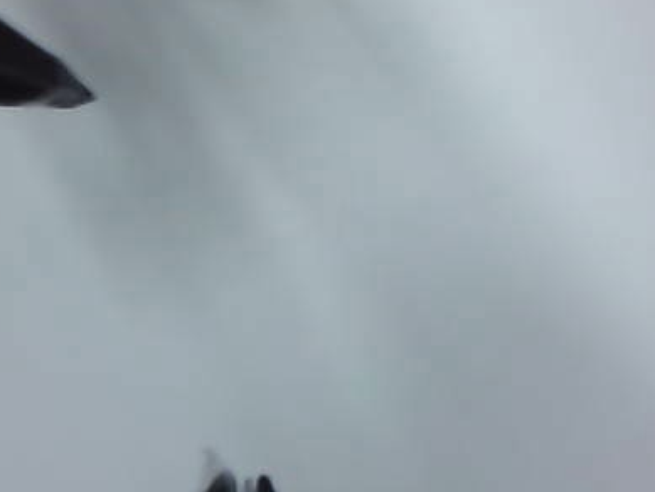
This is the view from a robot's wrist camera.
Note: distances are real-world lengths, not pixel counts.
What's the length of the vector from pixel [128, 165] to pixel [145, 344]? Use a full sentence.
The straight-line distance between pixel [128, 165] and pixel [145, 344] is 73mm.
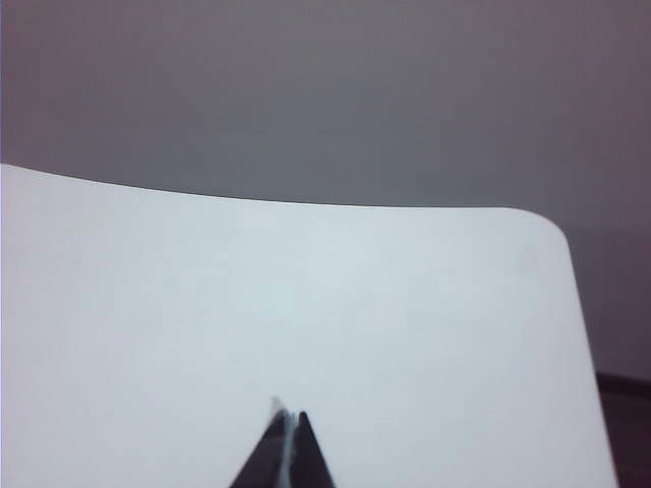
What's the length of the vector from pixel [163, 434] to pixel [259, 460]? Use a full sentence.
The straight-line distance between pixel [163, 434] and pixel [259, 460] is 258mm.
